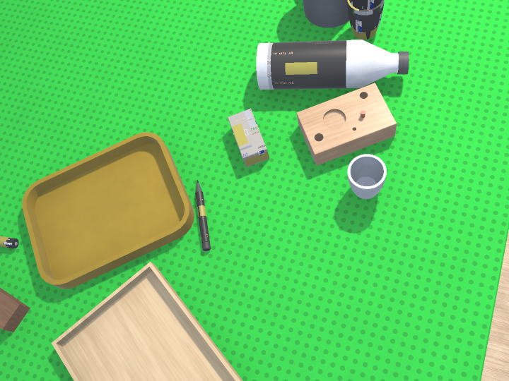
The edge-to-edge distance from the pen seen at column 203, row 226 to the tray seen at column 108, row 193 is 0.006 m.
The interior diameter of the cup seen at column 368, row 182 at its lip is 0.040 m.
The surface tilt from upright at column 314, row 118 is 90 deg.
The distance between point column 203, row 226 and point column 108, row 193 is 0.153 m.
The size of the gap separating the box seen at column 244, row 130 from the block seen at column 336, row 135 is 0.054 m.
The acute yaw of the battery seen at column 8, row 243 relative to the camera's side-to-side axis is 11 deg.
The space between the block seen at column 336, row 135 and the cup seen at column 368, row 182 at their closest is 0.033 m.
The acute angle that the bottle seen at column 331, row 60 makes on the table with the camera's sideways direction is 5 deg.
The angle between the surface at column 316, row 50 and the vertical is 88 deg.
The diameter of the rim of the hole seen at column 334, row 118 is 0.030 m.
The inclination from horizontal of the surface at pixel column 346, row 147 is 90 deg.
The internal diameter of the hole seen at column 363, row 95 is 0.011 m.
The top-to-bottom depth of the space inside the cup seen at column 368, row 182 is 0.047 m.
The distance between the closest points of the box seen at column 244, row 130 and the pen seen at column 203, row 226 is 0.068 m.
